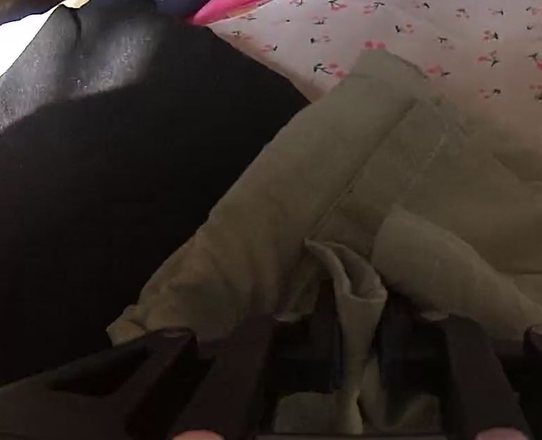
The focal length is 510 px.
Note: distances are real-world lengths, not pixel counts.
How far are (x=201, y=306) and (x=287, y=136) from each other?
7.2 cm

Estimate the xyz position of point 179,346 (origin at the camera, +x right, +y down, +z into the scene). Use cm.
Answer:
(-1.6, 2.2, 8.8)

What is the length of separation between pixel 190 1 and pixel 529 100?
0.295 m

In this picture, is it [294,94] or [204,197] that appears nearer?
[204,197]

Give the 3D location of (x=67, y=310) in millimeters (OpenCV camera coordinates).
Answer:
(-80, 36, 190)

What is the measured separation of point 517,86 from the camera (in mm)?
265

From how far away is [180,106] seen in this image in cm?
25.0

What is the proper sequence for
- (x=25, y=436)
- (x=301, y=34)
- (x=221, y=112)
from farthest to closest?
(x=301, y=34) → (x=221, y=112) → (x=25, y=436)

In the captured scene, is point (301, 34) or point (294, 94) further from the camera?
point (301, 34)

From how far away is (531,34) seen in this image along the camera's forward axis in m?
0.303

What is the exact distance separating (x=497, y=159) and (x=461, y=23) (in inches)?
8.39

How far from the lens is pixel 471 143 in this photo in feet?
0.547

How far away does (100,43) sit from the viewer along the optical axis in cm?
28.7

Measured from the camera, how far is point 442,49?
310 mm

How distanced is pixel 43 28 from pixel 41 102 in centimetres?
5.9

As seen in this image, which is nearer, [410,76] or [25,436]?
[25,436]

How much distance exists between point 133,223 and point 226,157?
0.164 ft

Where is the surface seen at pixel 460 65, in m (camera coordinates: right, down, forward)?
(0.116, -0.095, 0.295)

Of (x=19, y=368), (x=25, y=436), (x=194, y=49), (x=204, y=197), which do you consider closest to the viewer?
(x=25, y=436)

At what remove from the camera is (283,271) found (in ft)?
0.508

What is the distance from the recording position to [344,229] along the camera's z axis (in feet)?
0.514

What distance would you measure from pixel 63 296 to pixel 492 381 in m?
0.170

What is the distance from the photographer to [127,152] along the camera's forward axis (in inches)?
9.26
